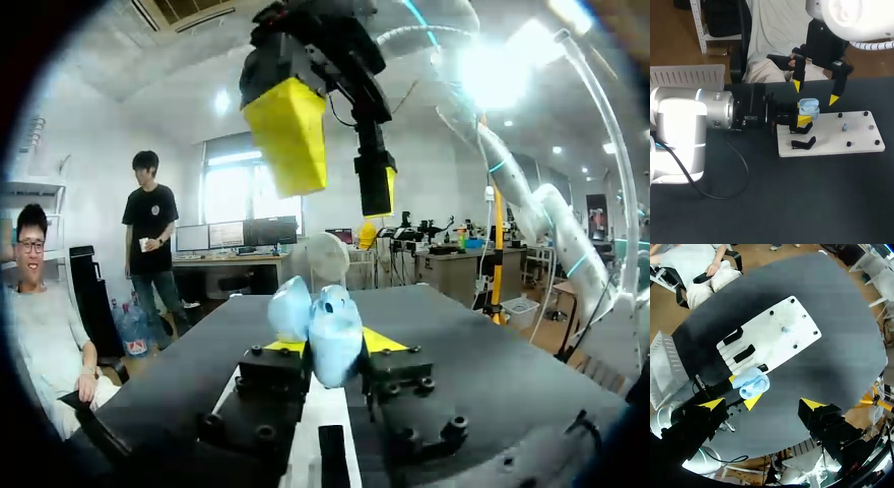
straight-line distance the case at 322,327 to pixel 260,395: 0.04 meters
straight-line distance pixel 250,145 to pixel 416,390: 3.29 meters
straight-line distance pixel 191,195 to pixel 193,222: 0.41 meters
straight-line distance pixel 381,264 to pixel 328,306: 2.57 meters
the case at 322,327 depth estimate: 0.09 meters
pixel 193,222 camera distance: 2.64 meters
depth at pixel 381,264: 2.60 meters
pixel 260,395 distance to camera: 0.06 meters
